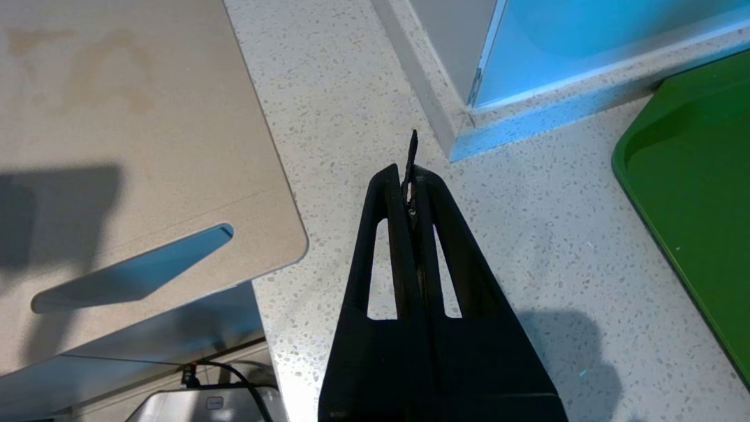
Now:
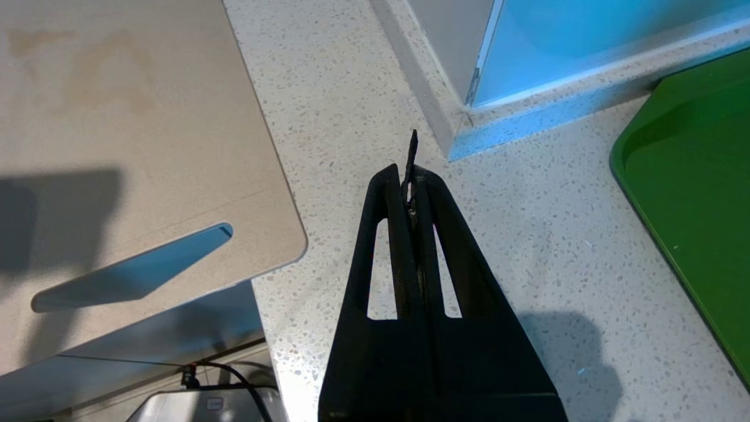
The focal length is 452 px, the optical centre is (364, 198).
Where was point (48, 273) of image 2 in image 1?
[48, 273]
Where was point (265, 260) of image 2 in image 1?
[265, 261]
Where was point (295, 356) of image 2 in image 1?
[295, 357]
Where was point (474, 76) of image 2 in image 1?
[476, 76]
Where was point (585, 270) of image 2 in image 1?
[587, 271]
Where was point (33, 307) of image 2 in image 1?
[33, 308]
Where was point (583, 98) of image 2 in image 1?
[585, 98]
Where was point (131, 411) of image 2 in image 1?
[131, 410]
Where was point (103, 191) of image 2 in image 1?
[102, 190]
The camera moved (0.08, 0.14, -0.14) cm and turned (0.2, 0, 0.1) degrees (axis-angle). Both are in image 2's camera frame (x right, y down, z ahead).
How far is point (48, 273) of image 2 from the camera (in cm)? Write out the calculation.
Same point in image 1: (48, 273)
Lens distortion: small
Without the rotation = (48, 273) rotated by (-0.2, 0, -0.1) degrees = (48, 275)
Disparity in y = 275 - 273 = 2 px, too small to triangulate
Estimated depth ≈ 32.8 cm
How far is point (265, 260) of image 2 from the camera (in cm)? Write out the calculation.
Same point in image 1: (265, 261)
Lens distortion: small
Without the rotation = (265, 261) rotated by (-0.2, 0, -0.1) degrees = (265, 263)
Disparity in y = 263 - 260 = 3 px, too small to triangulate
Estimated depth ≈ 32.8 cm
